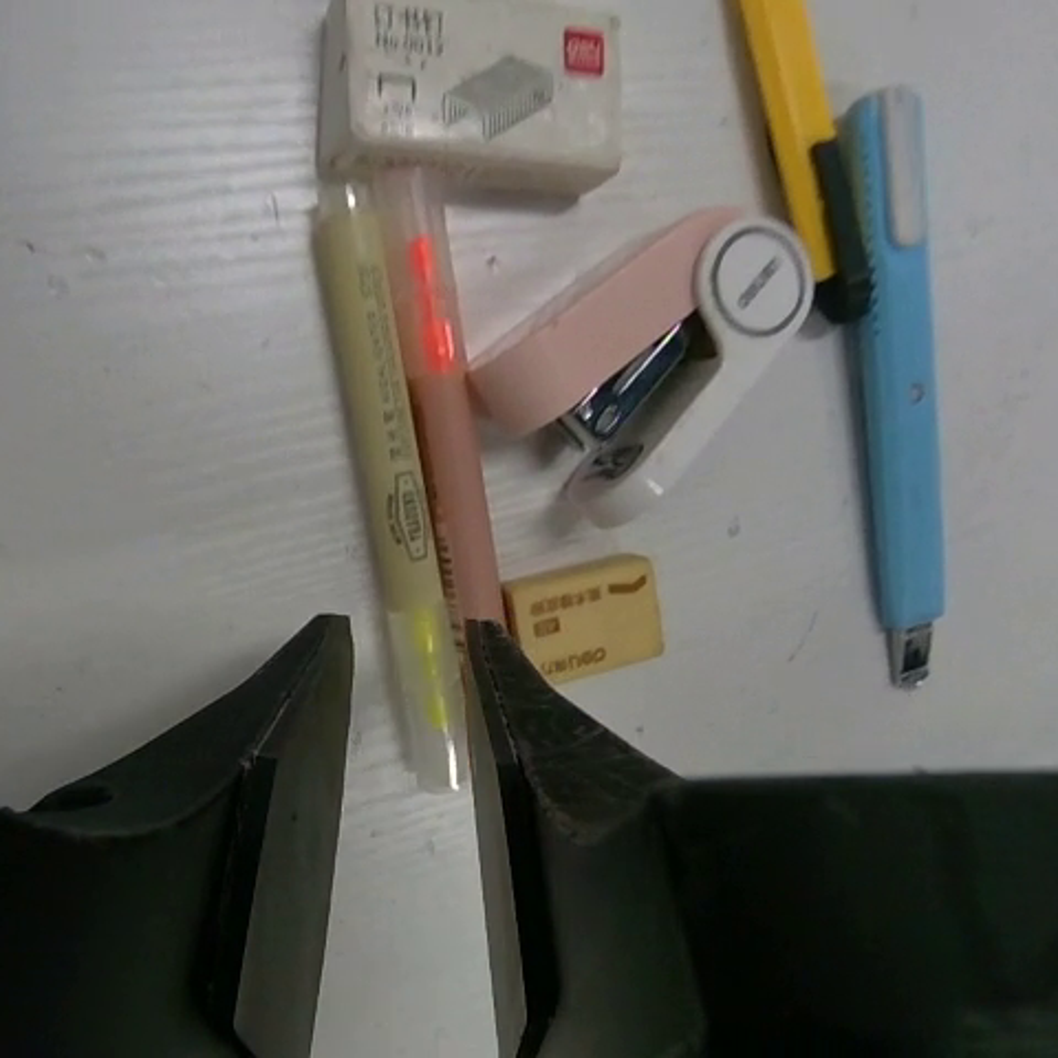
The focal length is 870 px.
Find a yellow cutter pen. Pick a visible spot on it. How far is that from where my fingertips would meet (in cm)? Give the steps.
Where the fingertips would meet: at (404, 635), depth: about 14.9 cm
Yellow cutter pen: at (787, 111), depth: about 18.5 cm
Forward = object depth - fingertip depth = 18.5 - 14.9 = 3.6 cm
Right of the fingertips: about 8.1 cm
Down from the fingertips: about -10.9 cm
Distance = sqrt(forward^2 + right^2 + down^2) = sqrt(3.6^2 + 8.1^2 + (-10.9)^2) = 14.0 cm
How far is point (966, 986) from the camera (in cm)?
2.9
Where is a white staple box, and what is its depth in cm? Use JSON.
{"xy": [472, 89], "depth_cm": 15.5}
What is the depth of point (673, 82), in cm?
18.4
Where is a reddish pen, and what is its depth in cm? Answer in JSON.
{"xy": [444, 419], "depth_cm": 16.7}
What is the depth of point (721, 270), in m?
0.163
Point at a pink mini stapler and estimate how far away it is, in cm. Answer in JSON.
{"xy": [653, 364], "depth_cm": 16.7}
